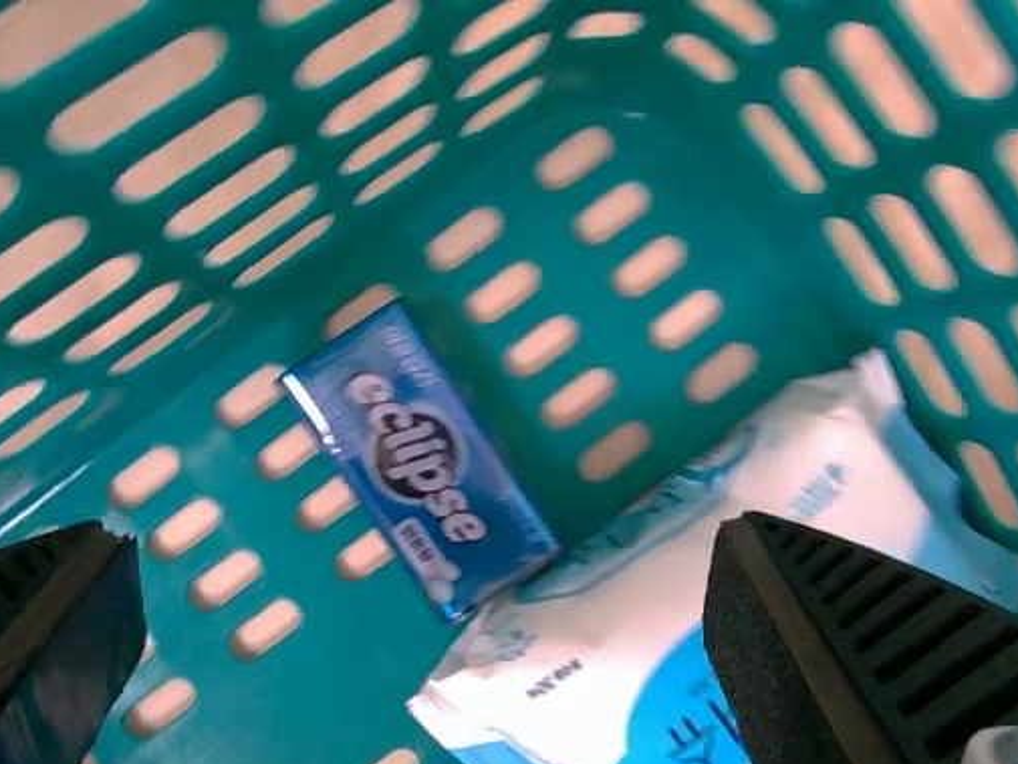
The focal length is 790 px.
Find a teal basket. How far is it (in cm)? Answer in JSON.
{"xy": [650, 212], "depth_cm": 21.8}
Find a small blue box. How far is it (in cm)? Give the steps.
Location: (386, 412)
Edges: (337, 337), (501, 587)
Span in the image = sqrt((501 - 337)^2 + (587 - 337)^2) = 299 px
Physical span ≈ 7.5 cm
Depth = focal length * physical span / span in the image = 790 * 7.5 / 299 = 19.8 cm
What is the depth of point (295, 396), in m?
0.196
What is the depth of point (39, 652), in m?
0.085
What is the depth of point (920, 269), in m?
0.180
